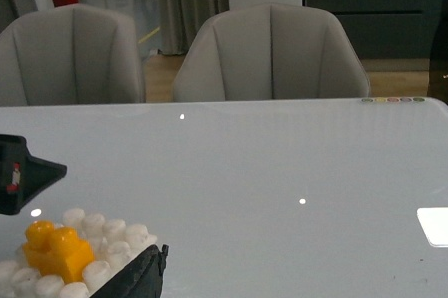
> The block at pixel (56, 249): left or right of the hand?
left
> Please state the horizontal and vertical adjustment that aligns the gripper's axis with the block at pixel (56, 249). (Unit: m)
0.230 m to the left, 0.205 m down
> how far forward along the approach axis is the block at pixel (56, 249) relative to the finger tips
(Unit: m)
0.218 m
